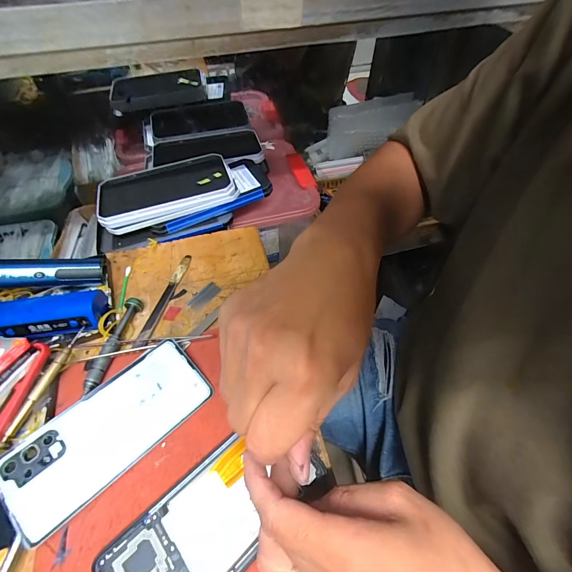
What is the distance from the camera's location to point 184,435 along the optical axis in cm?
26.1

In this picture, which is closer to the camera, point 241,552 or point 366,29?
point 241,552

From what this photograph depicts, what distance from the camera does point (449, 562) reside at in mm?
161

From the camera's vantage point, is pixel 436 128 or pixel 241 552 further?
pixel 436 128

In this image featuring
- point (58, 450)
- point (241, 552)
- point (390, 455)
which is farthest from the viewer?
point (390, 455)

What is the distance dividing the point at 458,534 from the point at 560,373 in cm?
13.7

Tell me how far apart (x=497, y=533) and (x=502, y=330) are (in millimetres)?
186

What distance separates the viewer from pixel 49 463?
0.237 metres

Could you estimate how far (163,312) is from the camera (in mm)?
335

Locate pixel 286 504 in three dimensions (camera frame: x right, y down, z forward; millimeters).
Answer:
(0, 122, 174)

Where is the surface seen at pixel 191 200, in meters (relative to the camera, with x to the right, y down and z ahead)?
(-0.120, -0.109, 0.399)

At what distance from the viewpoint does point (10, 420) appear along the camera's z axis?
260mm

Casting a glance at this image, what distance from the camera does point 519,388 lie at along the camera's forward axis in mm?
262

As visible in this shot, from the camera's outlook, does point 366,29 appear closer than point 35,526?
No

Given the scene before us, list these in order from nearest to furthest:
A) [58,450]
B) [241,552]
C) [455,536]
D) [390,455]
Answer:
[455,536]
[241,552]
[58,450]
[390,455]

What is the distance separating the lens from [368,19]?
26.4 cm

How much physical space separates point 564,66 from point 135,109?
0.608 metres

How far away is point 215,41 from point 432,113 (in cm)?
20.6

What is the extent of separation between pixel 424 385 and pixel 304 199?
1.021 feet

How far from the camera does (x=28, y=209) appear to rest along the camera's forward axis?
564 mm

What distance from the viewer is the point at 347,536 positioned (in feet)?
0.523

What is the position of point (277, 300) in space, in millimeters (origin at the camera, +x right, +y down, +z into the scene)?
(-5, 8, 174)
